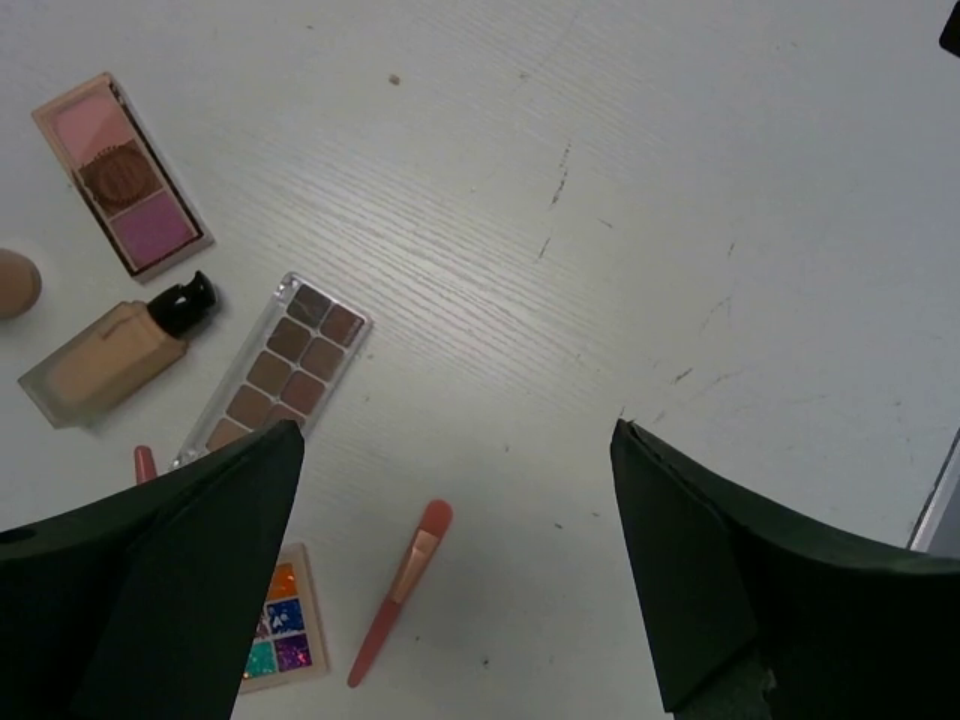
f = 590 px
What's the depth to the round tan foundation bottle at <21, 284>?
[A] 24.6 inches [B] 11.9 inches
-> [B] 11.9 inches
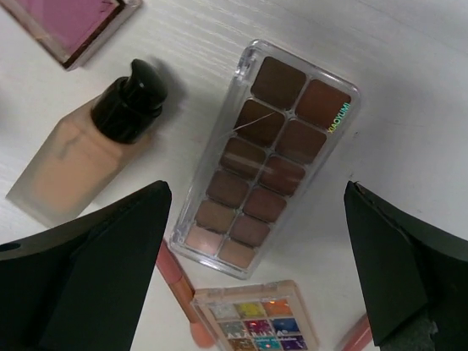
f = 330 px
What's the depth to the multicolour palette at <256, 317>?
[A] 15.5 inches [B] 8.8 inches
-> [B] 8.8 inches
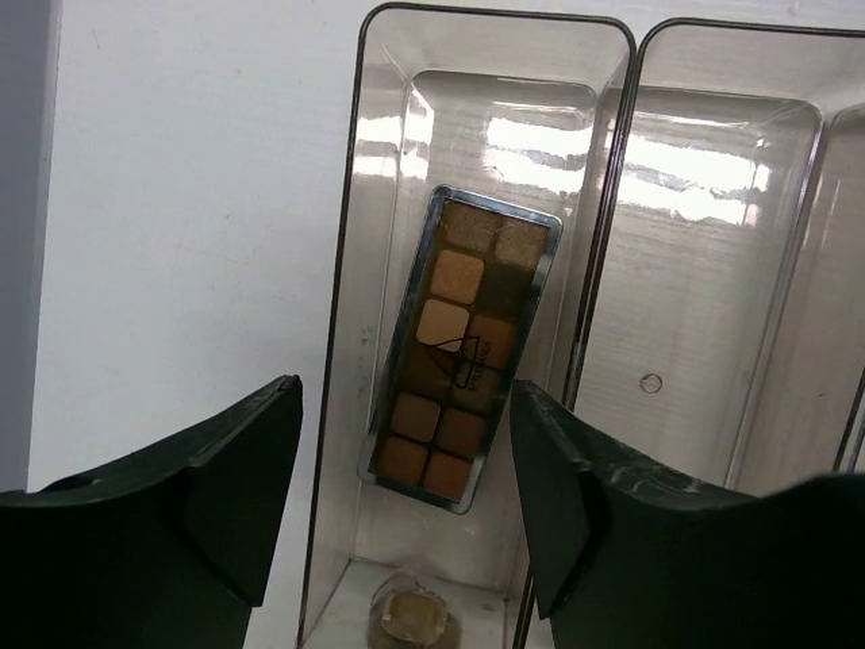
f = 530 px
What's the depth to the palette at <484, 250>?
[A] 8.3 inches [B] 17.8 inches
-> [A] 8.3 inches
